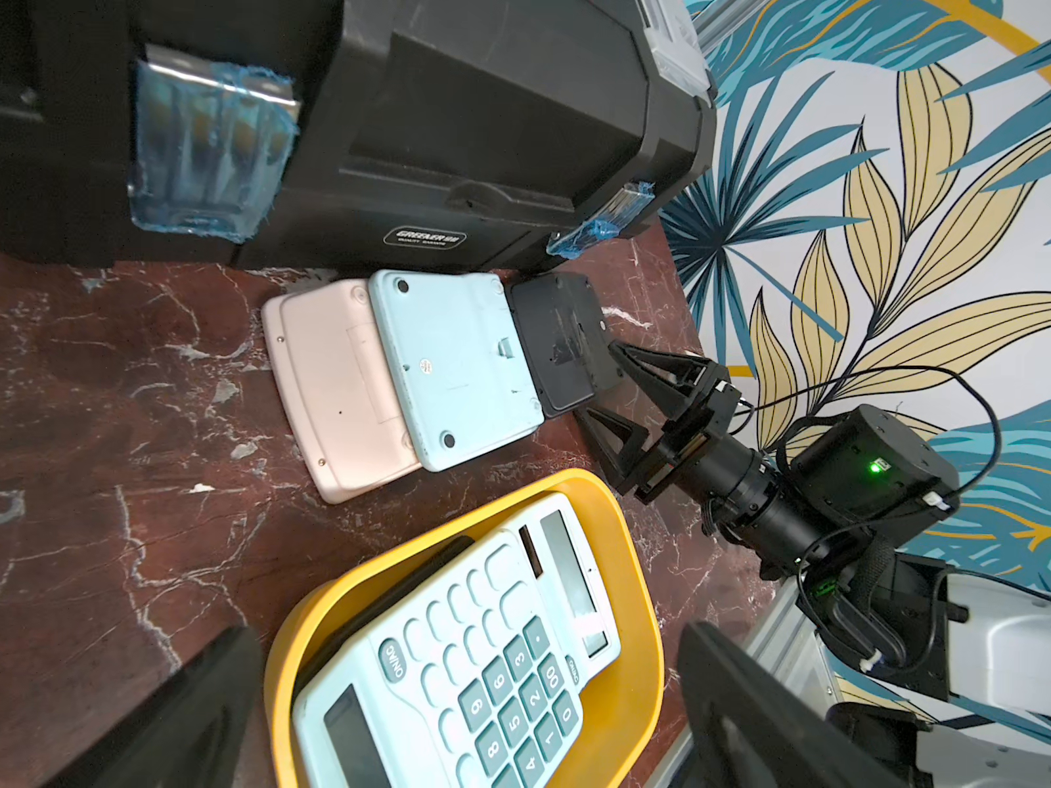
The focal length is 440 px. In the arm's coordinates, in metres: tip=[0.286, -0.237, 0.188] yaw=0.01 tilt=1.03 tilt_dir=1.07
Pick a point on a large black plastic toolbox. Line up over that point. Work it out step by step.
Large black plastic toolbox: pixel (485, 135)
Spot straight below the gripper: (250, 605)
Error right in the picture ≈ 0.034 m
Error up in the picture ≈ 0.193 m
Picture right, in the arm's axes = (cos(yaw), sin(yaw)) = (cos(0.01), sin(0.01)) = (1.000, 0.010)
Picture up, in the arm's axes = (-sin(yaw), cos(yaw)) = (-0.010, 1.000)
Move = error right × picture right + error up × picture up = 0.034 × (1.000, 0.010) + 0.193 × (-0.010, 1.000) = (0.032, 0.193) m
Target = tip + move = (0.286, -0.237) + (0.032, 0.193) = (0.318, -0.044) m
Length of the move = √(0.032² + 0.193²) = 0.196 m
Lined up to begin with (within 0.02 m)? 0.196 ≥ 0.02, so no
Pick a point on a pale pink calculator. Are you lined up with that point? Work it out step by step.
Pale pink calculator: pixel (329, 396)
Spot straight below the gripper: (250, 605)
Error right in the picture ≈ 0.020 m
Error up in the picture ≈ 0.103 m
Picture right, in the arm's axes = (cos(yaw), sin(yaw)) = (cos(0.01), sin(0.01)) = (1.000, 0.010)
Picture up, in the arm's axes = (-sin(yaw), cos(yaw)) = (-0.010, 1.000)
Move = error right × picture right + error up × picture up = 0.020 × (1.000, 0.010) + 0.103 × (-0.010, 1.000) = (0.019, 0.103) m
Target = tip + move = (0.286, -0.237) + (0.019, 0.103) = (0.305, -0.134) m
Length of the move = √(0.019² + 0.103²) = 0.105 m
Lined up (within 0.02 m)? 0.105 ≥ 0.02, so no
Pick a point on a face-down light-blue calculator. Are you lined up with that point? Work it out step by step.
Face-down light-blue calculator: pixel (450, 367)
Spot straight below the gripper: (250, 605)
Error right in the picture ≈ 0.084 m
Error up in the picture ≈ 0.128 m
Picture right, in the arm's axes = (cos(yaw), sin(yaw)) = (cos(0.01), sin(0.01)) = (1.000, 0.010)
Picture up, in the arm's axes = (-sin(yaw), cos(yaw)) = (-0.010, 1.000)
Move = error right × picture right + error up × picture up = 0.084 × (1.000, 0.010) + 0.128 × (-0.010, 1.000) = (0.083, 0.129) m
Target = tip + move = (0.286, -0.237) + (0.083, 0.129) = (0.369, -0.108) m
Length of the move = √(0.083² + 0.129²) = 0.153 m
Lined up (within 0.02 m)? 0.153 ≥ 0.02, so no
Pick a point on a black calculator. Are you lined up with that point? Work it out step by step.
Black calculator: pixel (561, 341)
Spot straight below the gripper: (250, 605)
Error right in the picture ≈ 0.198 m
Error up in the picture ≈ 0.183 m
Picture right, in the arm's axes = (cos(yaw), sin(yaw)) = (cos(0.01), sin(0.01)) = (1.000, 0.010)
Picture up, in the arm's axes = (-sin(yaw), cos(yaw)) = (-0.010, 1.000)
Move = error right × picture right + error up × picture up = 0.198 × (1.000, 0.010) + 0.183 × (-0.010, 1.000) = (0.196, 0.185) m
Target = tip + move = (0.286, -0.237) + (0.196, 0.185) = (0.482, -0.052) m
Length of the move = √(0.196² + 0.185²) = 0.270 m
Lined up (within 0.02 m)? 0.270 ≥ 0.02, so no
